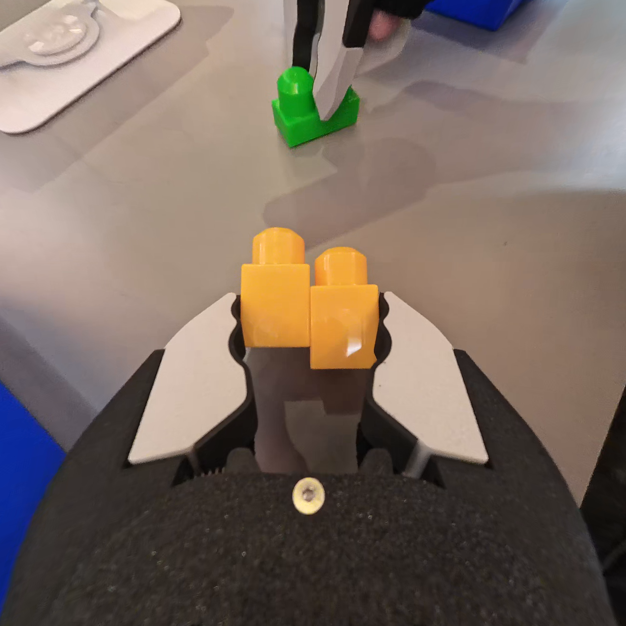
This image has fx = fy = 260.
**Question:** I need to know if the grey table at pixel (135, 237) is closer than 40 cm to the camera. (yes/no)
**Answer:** Yes

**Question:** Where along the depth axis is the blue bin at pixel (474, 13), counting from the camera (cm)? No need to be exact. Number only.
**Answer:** 25

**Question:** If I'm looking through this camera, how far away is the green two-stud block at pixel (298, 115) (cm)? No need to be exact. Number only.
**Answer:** 20

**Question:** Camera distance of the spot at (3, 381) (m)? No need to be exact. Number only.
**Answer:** 0.17

